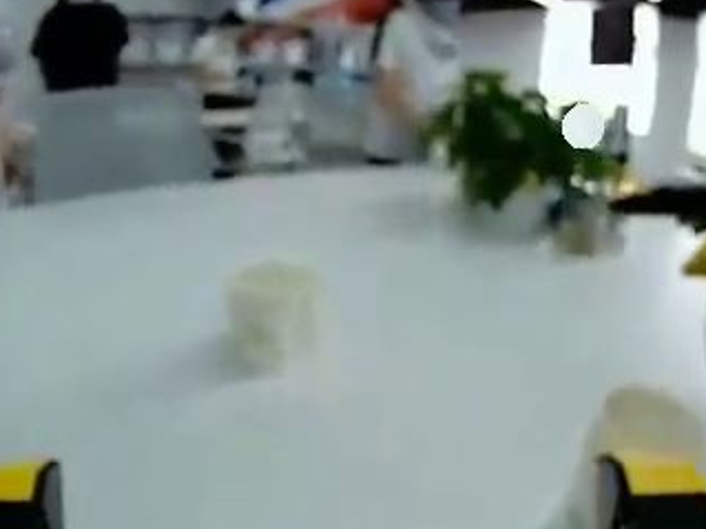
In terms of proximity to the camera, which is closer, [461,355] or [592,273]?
[461,355]

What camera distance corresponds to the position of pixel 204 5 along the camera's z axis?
448.7 cm

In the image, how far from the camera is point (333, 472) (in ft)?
1.00

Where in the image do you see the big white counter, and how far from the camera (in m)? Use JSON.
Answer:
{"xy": [138, 384], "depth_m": 0.373}

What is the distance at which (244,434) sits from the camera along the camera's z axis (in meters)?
0.33

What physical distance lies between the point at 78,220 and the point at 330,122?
101.08 inches

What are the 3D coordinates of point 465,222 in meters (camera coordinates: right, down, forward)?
(0.229, -0.084, 0.936)

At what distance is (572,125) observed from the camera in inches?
29.94

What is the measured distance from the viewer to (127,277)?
0.57 meters

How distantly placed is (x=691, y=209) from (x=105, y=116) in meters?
1.13

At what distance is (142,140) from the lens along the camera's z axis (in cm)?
103.6

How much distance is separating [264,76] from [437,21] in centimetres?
402.5

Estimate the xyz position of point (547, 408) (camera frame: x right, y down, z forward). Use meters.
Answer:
(0.176, 0.127, 0.384)

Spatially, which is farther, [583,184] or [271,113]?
[271,113]

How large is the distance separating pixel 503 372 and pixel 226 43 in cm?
422.3

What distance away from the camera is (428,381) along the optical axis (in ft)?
1.38

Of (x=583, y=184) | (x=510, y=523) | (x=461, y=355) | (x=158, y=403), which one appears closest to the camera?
(x=510, y=523)

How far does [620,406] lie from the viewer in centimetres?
22.8
